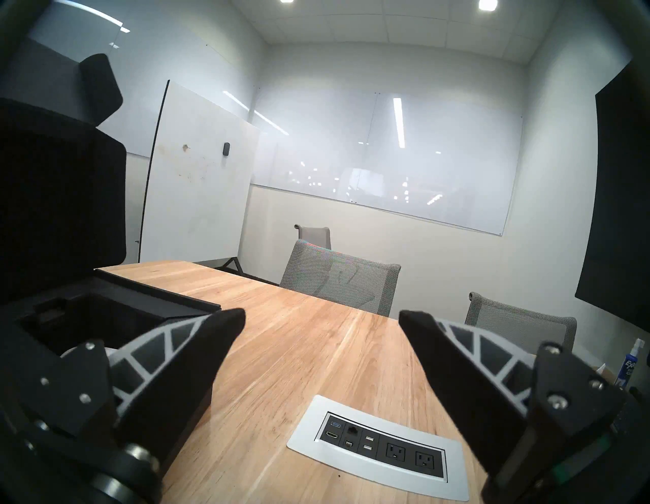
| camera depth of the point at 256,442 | 28.1 centimetres |
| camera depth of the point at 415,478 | 25.7 centimetres |
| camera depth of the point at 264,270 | 297.6 centimetres |
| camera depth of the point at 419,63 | 230.9 centimetres |
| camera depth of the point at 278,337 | 55.9 centimetres |
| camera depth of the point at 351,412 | 37.0 centimetres |
